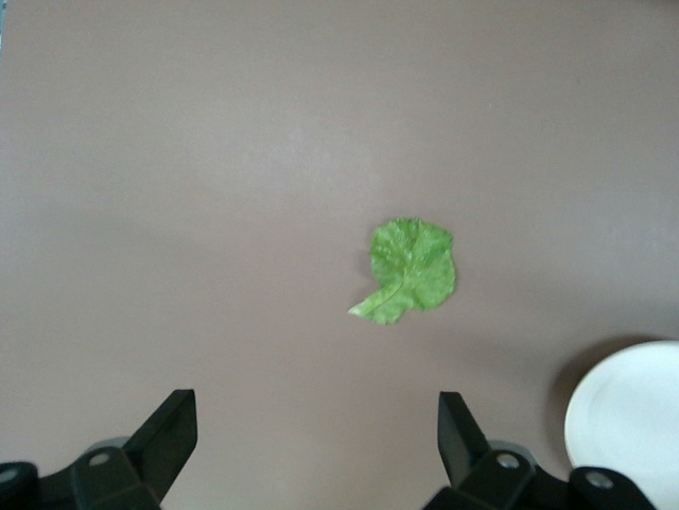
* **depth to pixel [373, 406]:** 597 mm
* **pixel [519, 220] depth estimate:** 534 mm
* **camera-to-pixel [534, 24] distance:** 506 mm
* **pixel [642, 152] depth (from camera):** 500 mm
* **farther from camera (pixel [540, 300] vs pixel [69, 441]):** pixel [69, 441]
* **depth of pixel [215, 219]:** 609 mm
